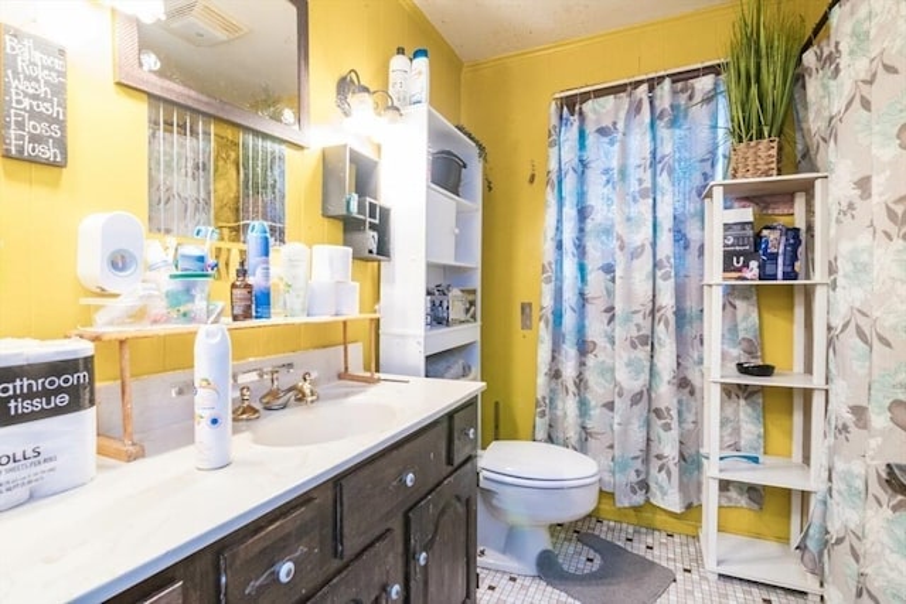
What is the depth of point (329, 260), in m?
1.265
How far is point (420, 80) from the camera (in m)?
1.665
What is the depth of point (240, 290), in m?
0.993
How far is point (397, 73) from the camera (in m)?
1.670
